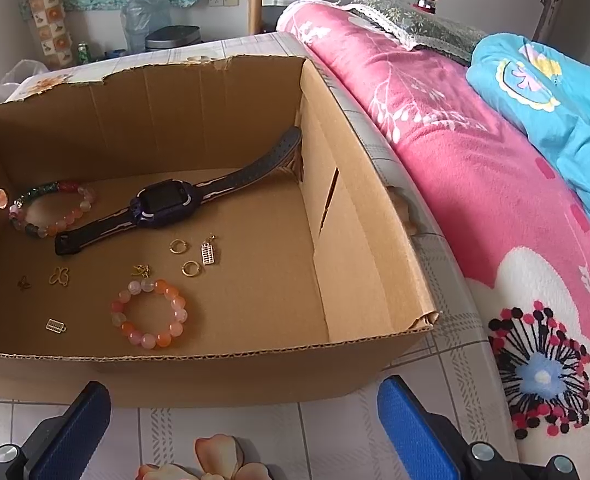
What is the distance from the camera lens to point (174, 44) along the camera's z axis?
4.341 feet

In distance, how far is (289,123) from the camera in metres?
0.277

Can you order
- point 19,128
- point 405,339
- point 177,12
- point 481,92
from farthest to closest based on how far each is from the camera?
point 177,12
point 481,92
point 19,128
point 405,339

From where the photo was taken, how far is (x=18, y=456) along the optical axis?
4.5 cm

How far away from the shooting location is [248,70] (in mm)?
233

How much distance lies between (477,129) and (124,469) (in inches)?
19.91

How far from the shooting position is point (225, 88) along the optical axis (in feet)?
0.792

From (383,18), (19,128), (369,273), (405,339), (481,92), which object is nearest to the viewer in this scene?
(405,339)

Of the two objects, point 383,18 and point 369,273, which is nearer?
point 369,273

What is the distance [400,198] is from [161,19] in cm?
182.3

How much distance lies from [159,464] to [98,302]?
120mm

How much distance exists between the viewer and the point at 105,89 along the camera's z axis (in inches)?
8.43

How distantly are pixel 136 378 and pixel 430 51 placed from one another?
751 millimetres

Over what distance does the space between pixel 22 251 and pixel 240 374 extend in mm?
243

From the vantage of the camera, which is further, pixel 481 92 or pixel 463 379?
pixel 481 92

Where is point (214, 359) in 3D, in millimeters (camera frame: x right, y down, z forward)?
(-23, 34, 90)

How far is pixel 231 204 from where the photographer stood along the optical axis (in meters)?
0.273

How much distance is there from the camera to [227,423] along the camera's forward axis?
171 mm

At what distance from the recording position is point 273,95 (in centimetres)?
25.3

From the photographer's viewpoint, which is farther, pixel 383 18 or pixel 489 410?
pixel 383 18

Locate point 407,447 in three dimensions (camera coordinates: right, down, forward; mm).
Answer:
(35, 57, 79)

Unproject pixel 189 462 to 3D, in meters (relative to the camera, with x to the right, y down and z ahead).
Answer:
(-0.057, 0.125, 0.153)

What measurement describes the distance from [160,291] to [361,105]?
1.188 ft
